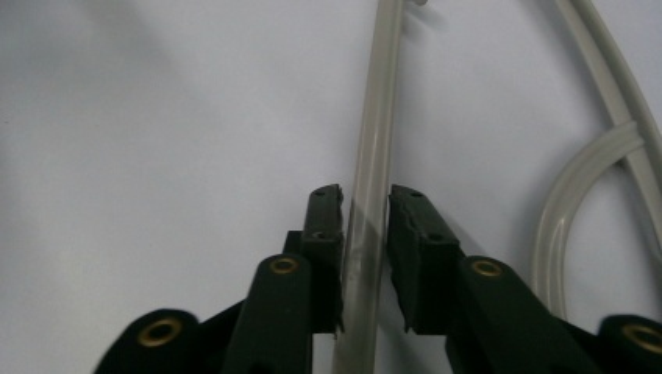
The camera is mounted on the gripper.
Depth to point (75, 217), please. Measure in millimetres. 136 mm
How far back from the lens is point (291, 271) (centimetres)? 6.5 cm
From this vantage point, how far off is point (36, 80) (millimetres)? 165 mm
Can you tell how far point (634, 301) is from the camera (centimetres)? 9.2 cm
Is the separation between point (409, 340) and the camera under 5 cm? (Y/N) N
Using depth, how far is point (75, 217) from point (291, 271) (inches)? 4.7 in
